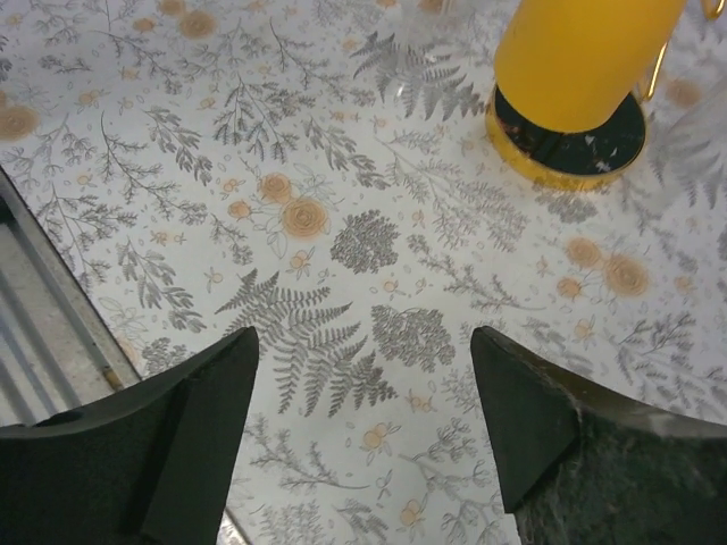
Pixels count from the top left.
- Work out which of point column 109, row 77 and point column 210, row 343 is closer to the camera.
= point column 210, row 343
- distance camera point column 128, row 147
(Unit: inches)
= 16.2
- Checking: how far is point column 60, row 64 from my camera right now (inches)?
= 17.3
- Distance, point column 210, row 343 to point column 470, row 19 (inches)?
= 17.4
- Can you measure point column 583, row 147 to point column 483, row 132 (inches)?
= 3.7
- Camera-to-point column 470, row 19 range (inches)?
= 19.5
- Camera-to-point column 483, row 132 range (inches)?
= 17.3
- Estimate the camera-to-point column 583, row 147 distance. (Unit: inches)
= 16.3
